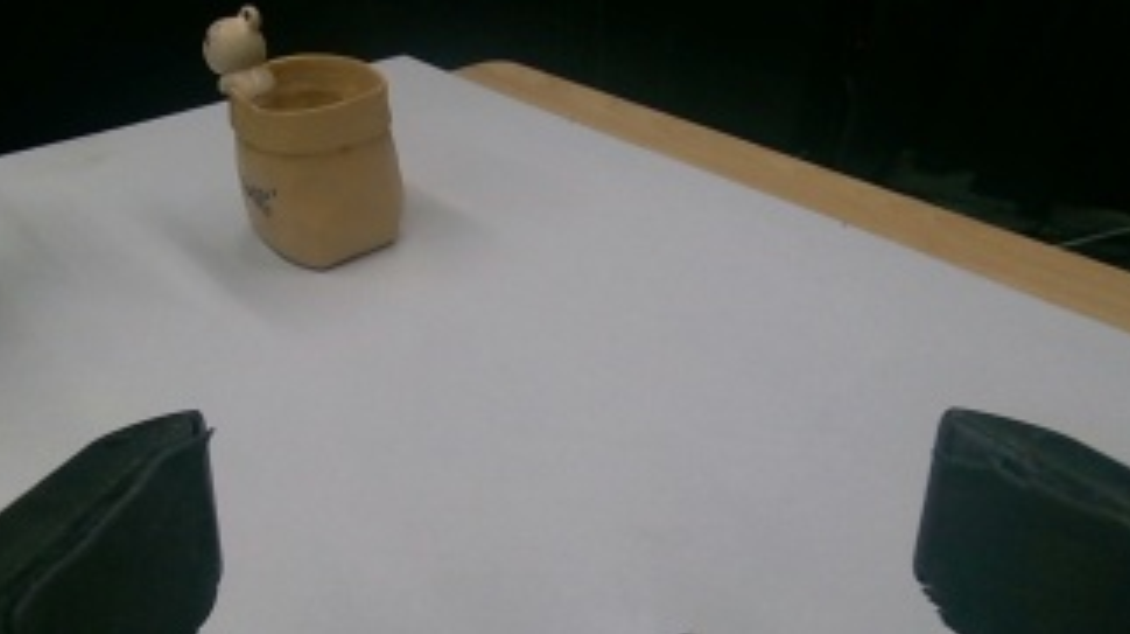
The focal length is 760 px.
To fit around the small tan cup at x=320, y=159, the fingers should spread 2.9 inches.
